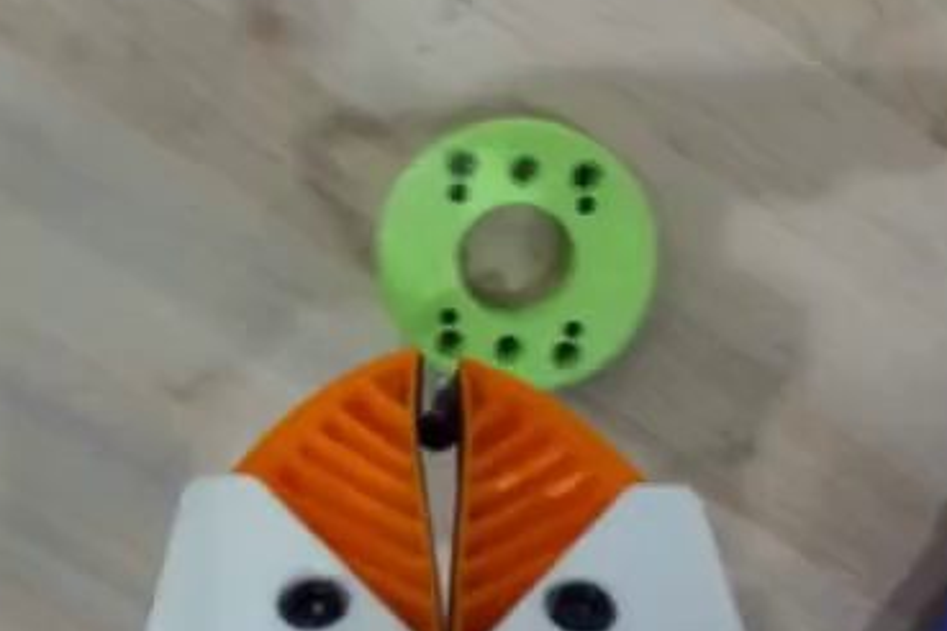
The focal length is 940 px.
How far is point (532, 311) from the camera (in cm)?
31.0
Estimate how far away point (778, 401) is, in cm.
32.8
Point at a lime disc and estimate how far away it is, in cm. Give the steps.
Position in the image: (514, 247)
Endpoints: (378, 240), (651, 263)
Apparent size = √((651 − 378)² + (263 − 240)²) = 274 px
True size ≈ 8.9 cm
Depth = focal length × true size / apparent size = 940 × 8.9 / 274 = 30.5 cm
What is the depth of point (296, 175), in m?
0.32
